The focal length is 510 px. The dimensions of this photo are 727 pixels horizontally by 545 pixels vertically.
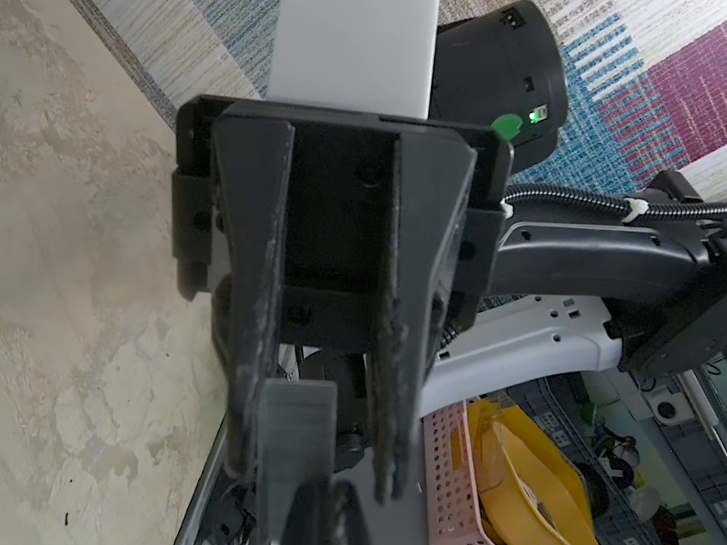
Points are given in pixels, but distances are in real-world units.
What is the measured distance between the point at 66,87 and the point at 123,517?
1.264 feet

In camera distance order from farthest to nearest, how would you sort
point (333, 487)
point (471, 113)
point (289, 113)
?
point (471, 113) > point (289, 113) > point (333, 487)

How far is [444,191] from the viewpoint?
120mm

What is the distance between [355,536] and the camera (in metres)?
0.082

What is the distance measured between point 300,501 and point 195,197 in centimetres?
10.0

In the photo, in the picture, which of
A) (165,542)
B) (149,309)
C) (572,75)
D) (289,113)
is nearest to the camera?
(289,113)

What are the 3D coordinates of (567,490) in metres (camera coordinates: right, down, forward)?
(0.325, 0.325, 0.898)

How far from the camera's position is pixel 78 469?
0.356 metres

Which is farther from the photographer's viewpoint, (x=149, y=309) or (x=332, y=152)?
(x=149, y=309)

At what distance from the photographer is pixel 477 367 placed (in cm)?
43.4

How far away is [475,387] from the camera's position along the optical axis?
437mm

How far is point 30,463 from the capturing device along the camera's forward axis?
330 mm

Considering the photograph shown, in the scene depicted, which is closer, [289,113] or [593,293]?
[289,113]

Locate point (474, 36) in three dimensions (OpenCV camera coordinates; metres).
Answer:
(0.046, -0.093, 0.210)

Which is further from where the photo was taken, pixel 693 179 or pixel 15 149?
pixel 693 179

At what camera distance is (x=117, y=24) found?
2.040 feet

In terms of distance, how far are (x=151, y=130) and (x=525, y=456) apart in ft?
2.384

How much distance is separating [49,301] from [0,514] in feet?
0.467

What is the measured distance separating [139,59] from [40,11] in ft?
0.477

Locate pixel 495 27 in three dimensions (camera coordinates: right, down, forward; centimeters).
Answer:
(5.4, -9.7, 21.0)

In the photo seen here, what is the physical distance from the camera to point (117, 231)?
47.4 centimetres

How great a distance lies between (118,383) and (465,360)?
282mm

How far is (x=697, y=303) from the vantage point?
1.225 ft
